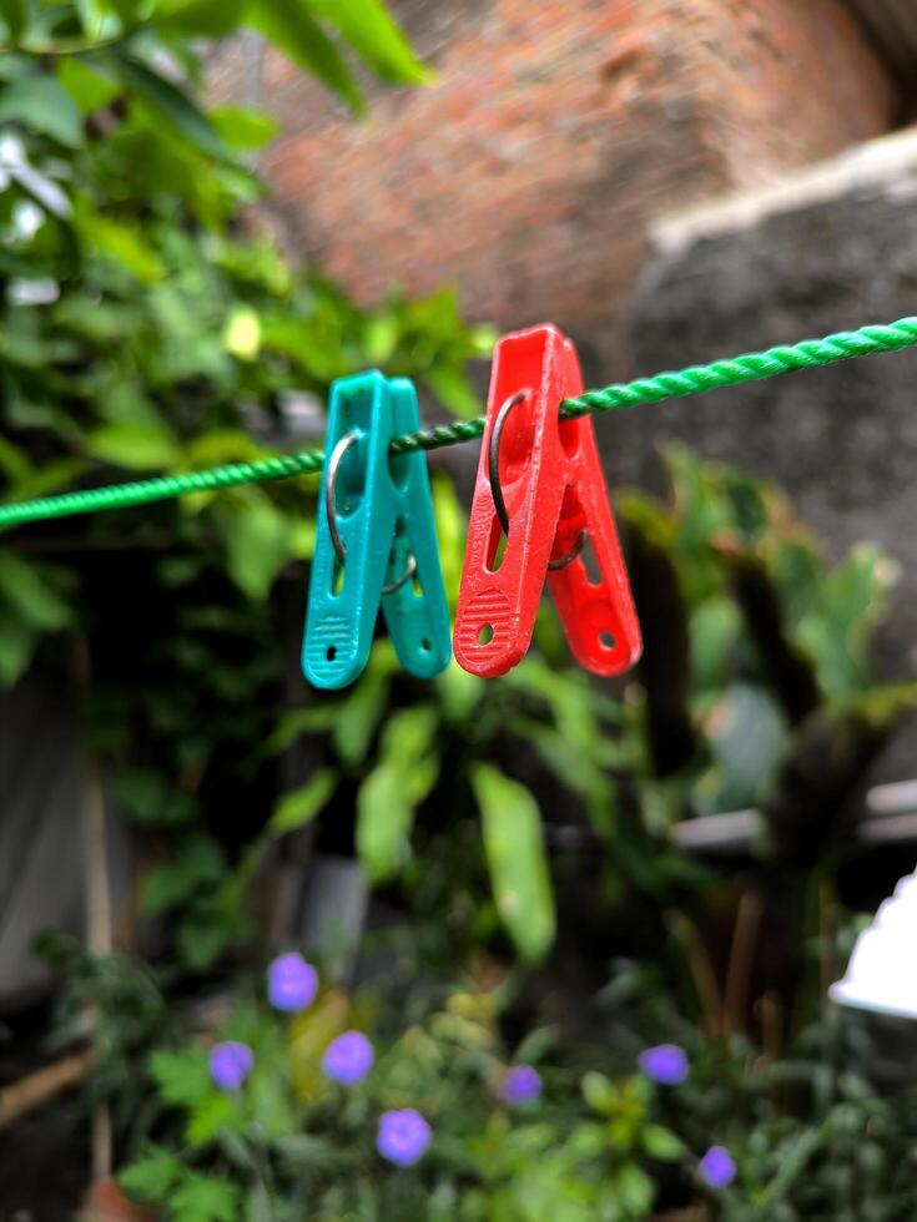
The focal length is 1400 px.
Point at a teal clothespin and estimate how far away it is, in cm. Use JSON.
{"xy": [374, 541], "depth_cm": 24.5}
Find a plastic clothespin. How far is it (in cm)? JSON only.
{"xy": [540, 521], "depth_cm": 22.8}
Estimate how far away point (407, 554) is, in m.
0.266
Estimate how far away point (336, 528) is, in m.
0.248
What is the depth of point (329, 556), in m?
0.249
